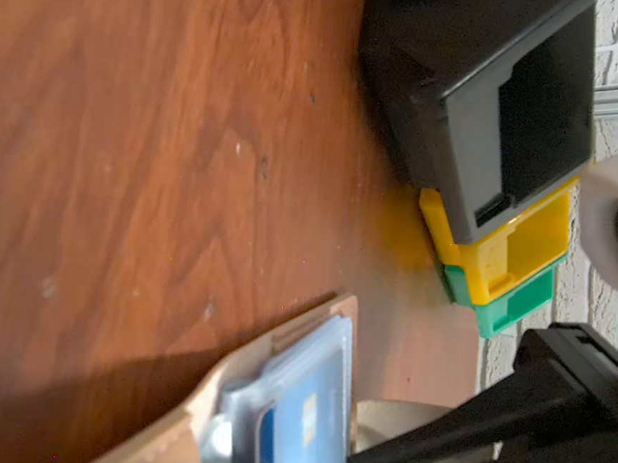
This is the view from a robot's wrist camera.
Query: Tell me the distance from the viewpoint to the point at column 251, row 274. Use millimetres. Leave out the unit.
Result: 110
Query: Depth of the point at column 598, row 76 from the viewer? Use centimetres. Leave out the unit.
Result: 84.2
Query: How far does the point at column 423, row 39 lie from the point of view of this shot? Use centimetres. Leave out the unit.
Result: 15.9
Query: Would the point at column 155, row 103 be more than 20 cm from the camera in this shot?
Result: No
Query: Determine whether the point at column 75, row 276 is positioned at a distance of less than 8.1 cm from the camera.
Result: Yes
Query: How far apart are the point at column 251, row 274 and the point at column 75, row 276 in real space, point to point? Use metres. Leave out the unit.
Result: 0.050
